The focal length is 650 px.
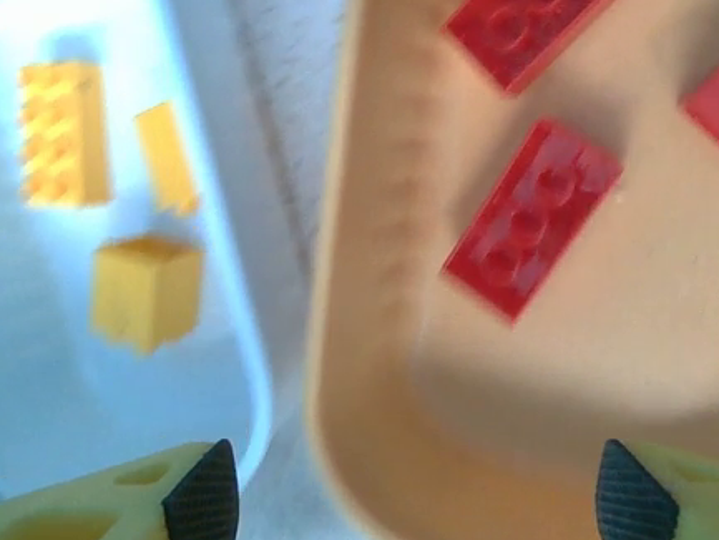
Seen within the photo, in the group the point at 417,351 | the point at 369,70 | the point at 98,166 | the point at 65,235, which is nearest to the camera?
the point at 369,70

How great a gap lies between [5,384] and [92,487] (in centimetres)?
26.2

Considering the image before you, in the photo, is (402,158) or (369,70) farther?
(402,158)

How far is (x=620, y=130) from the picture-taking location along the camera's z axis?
8.40 inches

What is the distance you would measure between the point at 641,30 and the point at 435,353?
13.9 cm

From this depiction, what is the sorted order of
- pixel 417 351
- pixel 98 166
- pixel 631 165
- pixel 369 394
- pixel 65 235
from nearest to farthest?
pixel 631 165 < pixel 369 394 < pixel 417 351 < pixel 98 166 < pixel 65 235

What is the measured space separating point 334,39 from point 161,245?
11.7 cm

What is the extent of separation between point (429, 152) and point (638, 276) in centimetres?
8.7

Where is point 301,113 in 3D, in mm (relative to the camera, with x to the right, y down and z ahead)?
(-24, -64, 266)

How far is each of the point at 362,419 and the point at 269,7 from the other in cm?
16.6

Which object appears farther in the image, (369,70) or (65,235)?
(65,235)

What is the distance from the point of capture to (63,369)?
331 millimetres

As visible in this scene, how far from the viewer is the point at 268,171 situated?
0.832 ft

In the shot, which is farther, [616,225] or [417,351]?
[417,351]

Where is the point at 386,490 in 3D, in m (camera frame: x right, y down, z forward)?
(0.009, 0.074, 0.223)

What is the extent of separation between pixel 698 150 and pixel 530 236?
6.3cm

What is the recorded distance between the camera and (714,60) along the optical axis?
0.197 meters

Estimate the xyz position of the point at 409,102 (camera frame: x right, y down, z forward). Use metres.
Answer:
(0.017, -0.058, 0.220)

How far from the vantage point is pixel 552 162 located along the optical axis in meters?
0.204

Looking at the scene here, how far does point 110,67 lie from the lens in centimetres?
29.6

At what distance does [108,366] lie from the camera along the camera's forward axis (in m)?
0.331

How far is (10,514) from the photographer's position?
0.073 meters

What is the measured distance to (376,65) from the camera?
0.195 metres
